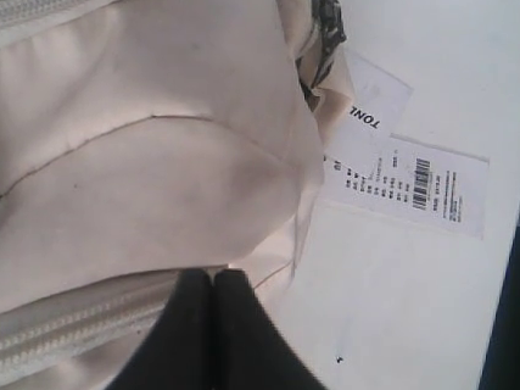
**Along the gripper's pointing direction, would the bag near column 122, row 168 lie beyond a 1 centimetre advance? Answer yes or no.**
Yes

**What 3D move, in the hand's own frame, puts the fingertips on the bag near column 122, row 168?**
0.8 inches left, 0.9 inches up, 0.9 inches forward

